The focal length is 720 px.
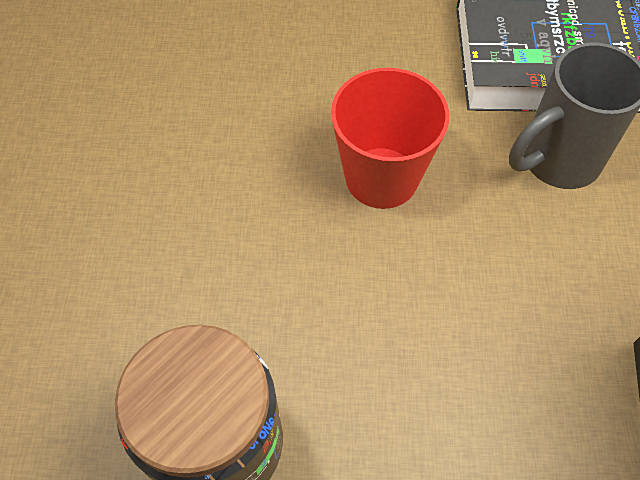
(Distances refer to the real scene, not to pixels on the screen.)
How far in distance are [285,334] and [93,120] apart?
257 mm

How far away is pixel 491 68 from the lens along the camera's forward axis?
60.0cm

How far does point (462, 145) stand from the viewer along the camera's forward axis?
60.1 cm

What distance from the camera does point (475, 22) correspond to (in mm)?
626

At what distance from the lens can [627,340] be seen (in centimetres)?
51.5

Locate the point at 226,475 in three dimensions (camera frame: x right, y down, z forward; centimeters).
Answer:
(-5.0, 12.6, 38.4)

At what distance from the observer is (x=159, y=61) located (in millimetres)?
647

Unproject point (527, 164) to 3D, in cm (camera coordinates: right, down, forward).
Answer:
(16.2, -5.9, 55.7)

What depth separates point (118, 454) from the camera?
47.8 cm

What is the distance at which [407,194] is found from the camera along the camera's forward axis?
0.56 metres

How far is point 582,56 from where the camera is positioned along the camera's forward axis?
0.54 meters

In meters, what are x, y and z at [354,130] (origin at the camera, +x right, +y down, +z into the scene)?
(0.027, -0.086, 0.565)

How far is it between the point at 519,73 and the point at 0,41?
0.46 meters

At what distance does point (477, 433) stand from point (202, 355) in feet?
0.67

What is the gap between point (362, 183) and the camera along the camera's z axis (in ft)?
1.76
